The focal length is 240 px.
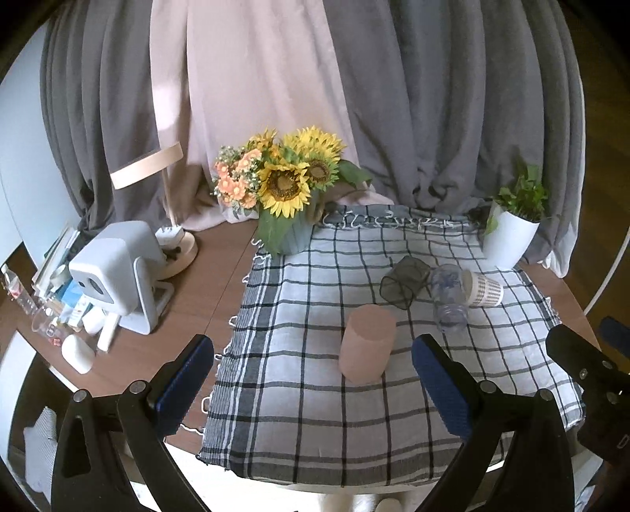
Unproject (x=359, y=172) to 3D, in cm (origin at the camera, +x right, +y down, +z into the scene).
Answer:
(10.9, -22.2, 52.5)

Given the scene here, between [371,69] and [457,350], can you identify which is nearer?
[457,350]

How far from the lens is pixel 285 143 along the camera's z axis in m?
0.397

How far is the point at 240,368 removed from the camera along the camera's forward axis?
1.134 ft

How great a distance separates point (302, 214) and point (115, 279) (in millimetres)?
374

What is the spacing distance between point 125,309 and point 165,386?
14.91 inches

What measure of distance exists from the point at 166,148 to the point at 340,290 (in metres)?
0.451

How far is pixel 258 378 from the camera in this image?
0.333 metres

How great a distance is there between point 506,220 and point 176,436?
0.750 meters

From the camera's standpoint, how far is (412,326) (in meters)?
0.390

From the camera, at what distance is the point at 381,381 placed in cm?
31.9

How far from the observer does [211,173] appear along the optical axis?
0.601 metres

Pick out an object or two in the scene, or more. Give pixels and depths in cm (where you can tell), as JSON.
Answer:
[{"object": "paper cup", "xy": [482, 290], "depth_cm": 36.8}, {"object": "round wooden table", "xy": [221, 275], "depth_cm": 52.1}, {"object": "dark see-through cup", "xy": [406, 279]}, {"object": "white plant pot", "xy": [508, 240], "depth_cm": 43.0}, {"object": "pink cup", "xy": [368, 345], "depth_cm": 26.3}, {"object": "checked cloth", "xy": [315, 394], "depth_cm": 31.1}]

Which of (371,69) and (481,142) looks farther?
(481,142)

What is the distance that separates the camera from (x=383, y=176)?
0.634 metres

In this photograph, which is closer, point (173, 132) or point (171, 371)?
point (171, 371)

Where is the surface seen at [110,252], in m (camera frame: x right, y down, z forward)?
(-0.334, -0.026, 0.298)

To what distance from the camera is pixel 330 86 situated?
0.466 m
